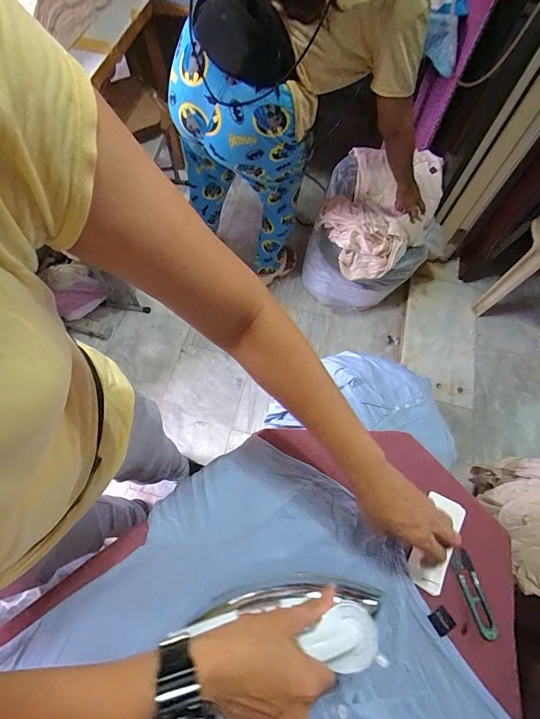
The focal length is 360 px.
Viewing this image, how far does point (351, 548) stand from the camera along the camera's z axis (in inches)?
18.73

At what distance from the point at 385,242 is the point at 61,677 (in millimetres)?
1318

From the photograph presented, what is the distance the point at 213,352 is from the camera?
1527 mm

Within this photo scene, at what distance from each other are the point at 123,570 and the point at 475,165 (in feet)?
4.981

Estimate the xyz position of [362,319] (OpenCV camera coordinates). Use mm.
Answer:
(416, -181, 1608)

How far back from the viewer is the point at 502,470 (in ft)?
3.115

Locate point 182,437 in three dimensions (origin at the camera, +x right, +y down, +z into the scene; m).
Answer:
(-0.328, 0.294, 1.349)

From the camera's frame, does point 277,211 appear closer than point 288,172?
No

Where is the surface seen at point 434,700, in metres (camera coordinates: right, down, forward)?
(0.184, 0.382, 0.403)

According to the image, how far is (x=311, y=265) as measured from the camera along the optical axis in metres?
1.542

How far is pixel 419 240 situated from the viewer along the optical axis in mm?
1315

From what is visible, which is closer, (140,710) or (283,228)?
(140,710)

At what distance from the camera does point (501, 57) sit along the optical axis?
1004 mm

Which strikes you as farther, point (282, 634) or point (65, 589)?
point (65, 589)

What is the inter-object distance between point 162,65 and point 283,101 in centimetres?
79.8

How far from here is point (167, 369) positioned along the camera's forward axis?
1480mm

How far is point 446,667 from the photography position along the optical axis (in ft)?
1.368

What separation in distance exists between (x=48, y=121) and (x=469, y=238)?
1.739 m

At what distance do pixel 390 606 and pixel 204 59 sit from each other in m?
1.077

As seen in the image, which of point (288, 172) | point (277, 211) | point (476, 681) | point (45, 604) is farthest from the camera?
point (277, 211)

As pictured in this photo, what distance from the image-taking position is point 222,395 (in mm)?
1447

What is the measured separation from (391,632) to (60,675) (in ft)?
1.193

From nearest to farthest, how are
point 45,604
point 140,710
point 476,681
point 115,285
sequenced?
point 140,710, point 476,681, point 45,604, point 115,285
